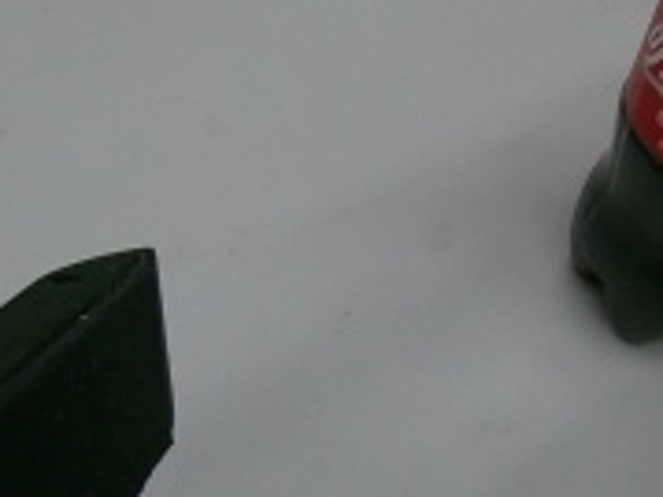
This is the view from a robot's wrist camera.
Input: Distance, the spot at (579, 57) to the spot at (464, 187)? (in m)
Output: About 0.085 metres.
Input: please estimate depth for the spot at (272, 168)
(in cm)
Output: It's roughly 26.3 centimetres from the lens.
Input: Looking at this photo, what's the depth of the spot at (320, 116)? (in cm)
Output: The spot at (320, 116) sits about 27.8 centimetres away.
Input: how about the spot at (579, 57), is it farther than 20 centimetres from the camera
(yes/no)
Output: Yes.
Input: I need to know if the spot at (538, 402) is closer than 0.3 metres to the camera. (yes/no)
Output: Yes.
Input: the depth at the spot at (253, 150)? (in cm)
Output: 26.8 centimetres.
